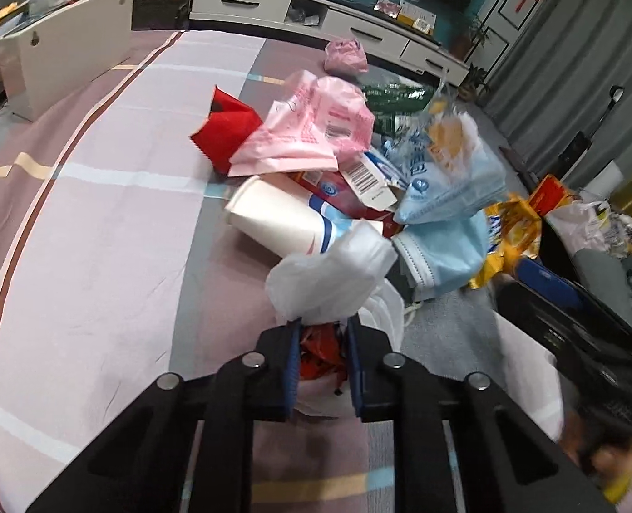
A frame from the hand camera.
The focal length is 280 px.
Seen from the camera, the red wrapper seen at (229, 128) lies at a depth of 0.169 m.
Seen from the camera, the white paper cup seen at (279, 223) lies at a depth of 0.150 m.
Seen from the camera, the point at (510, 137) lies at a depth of 1.881 m.
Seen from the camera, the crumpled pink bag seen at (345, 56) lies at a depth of 0.341 m.
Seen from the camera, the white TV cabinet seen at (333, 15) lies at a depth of 1.240 m.
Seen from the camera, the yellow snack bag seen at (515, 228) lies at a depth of 0.224 m.
